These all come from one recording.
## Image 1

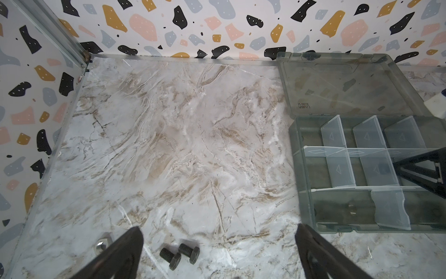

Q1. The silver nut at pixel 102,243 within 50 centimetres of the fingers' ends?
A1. yes

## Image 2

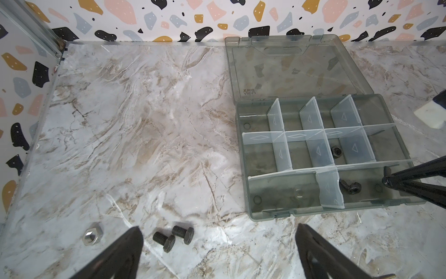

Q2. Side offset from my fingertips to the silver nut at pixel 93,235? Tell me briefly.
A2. From here, 21.4 centimetres to the left.

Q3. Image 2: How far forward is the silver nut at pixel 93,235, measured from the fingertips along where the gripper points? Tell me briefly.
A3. 11.5 centimetres in the pointing direction.

